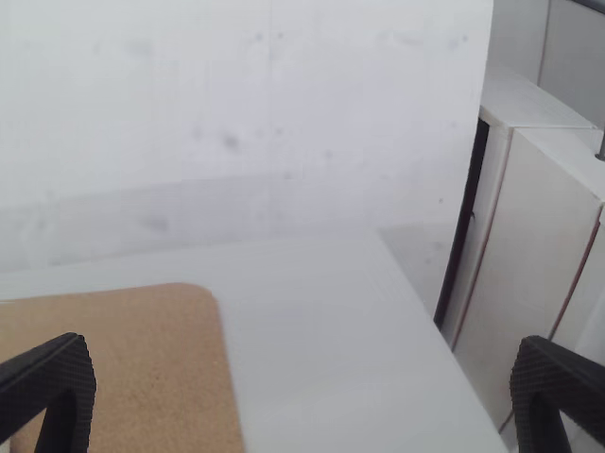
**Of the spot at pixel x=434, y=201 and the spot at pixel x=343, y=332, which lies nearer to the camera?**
the spot at pixel x=343, y=332

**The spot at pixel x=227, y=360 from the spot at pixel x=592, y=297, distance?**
about 53.1 centimetres

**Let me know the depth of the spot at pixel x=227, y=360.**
about 40.1 centimetres

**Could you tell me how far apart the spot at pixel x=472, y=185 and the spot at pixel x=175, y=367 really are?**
about 69.3 centimetres

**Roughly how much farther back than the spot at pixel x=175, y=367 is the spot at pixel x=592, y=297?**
about 25.2 centimetres

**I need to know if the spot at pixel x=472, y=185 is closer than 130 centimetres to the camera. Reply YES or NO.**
YES

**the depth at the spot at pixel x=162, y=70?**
about 59.3 centimetres

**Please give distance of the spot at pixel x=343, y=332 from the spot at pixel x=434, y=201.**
about 46.9 centimetres

